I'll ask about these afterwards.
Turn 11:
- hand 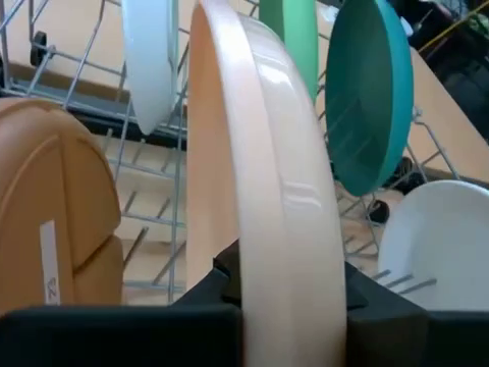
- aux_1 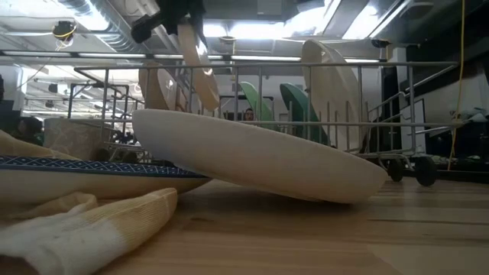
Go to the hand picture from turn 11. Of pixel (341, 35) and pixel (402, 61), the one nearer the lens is pixel (402, 61).
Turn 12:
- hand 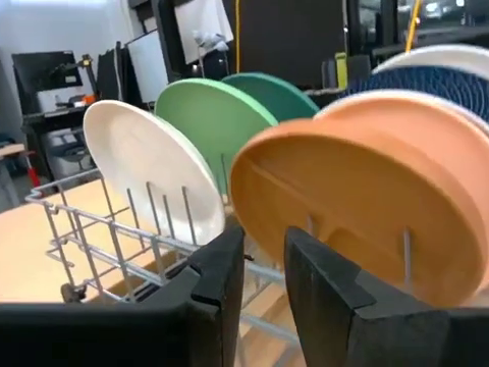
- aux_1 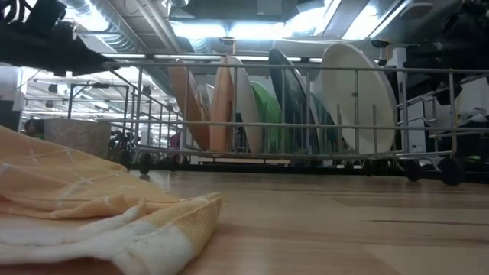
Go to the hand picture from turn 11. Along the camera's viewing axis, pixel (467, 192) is 12.5 inches out.
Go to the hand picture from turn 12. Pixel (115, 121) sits 14.0 inches from the camera.
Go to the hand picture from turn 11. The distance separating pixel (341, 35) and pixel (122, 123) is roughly 12.4 inches.
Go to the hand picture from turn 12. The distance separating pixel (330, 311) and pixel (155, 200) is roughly 13.7 inches.
